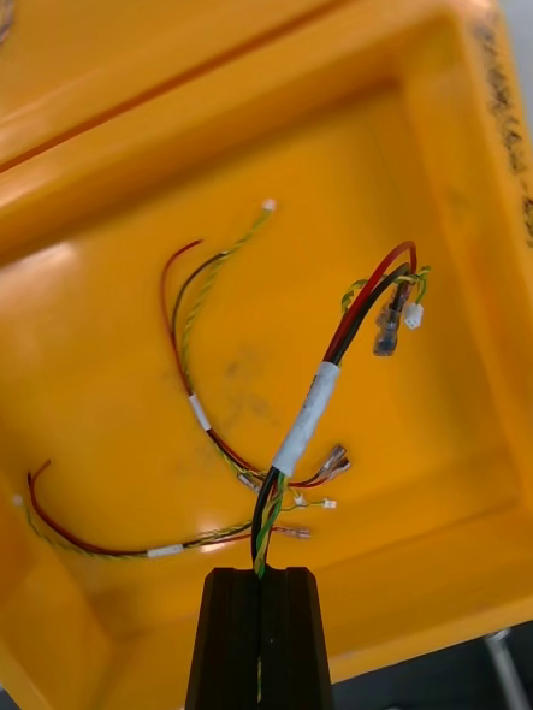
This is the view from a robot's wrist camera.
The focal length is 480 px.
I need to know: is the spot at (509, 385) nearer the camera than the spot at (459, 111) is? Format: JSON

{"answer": false}

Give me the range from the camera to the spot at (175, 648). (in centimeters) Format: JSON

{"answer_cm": 31.3}

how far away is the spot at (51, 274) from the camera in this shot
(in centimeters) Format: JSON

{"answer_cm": 25.8}

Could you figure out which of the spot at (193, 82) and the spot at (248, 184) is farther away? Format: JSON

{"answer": "spot at (248, 184)"}

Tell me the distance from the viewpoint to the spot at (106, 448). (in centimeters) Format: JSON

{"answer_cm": 29.0}

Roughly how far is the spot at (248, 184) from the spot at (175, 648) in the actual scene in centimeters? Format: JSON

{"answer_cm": 29.6}

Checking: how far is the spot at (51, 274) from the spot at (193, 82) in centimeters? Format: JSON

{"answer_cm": 13.6}

